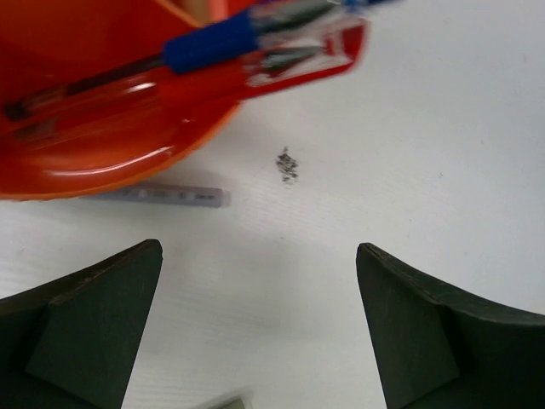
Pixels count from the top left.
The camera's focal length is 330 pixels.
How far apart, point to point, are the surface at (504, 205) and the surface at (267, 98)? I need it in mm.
About 255 mm
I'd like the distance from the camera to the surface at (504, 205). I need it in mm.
About 311 mm
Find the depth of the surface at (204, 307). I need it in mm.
About 214 mm
